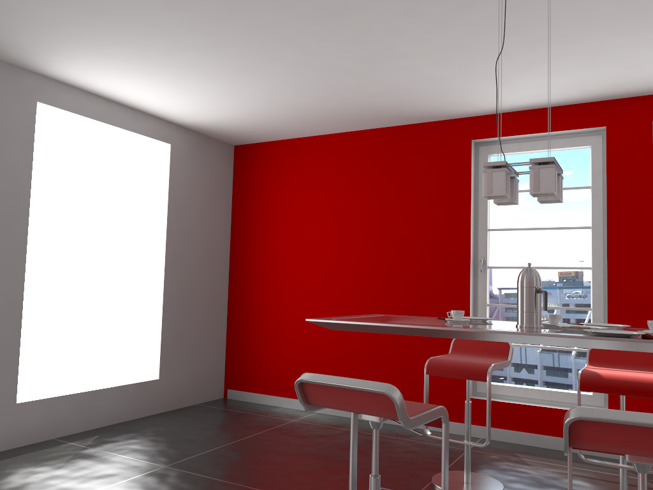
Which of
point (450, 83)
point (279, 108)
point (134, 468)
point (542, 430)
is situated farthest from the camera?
point (279, 108)

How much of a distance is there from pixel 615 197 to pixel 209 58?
3.03 metres

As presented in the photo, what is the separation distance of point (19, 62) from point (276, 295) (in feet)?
9.51

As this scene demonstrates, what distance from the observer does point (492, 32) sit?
10.4 ft

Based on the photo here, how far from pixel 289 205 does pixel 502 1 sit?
10.1ft

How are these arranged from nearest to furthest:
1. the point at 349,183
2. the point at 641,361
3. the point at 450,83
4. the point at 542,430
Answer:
the point at 641,361 → the point at 450,83 → the point at 542,430 → the point at 349,183

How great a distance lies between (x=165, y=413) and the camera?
497 cm

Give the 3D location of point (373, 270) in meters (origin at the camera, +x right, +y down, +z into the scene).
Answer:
(0.42, 0.23, 5.04)

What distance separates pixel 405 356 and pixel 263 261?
67.9 inches

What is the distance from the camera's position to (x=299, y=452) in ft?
12.9

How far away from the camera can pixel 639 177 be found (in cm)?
407

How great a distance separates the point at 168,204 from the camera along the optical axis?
16.7 ft

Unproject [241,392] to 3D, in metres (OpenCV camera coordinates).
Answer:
(-0.85, 1.47, 5.61)

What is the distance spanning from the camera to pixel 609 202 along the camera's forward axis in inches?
163

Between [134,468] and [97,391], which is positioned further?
[97,391]

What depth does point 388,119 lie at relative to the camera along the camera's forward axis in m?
4.86

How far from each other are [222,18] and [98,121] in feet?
6.10

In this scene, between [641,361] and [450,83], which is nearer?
[641,361]

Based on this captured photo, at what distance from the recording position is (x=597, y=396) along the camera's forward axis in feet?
13.7

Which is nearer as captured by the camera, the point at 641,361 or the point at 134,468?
the point at 641,361

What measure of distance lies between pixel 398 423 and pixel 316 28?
2.22 m

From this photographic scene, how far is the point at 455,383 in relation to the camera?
4.60 meters

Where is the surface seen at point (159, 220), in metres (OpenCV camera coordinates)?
(-1.52, -0.22, 5.13)
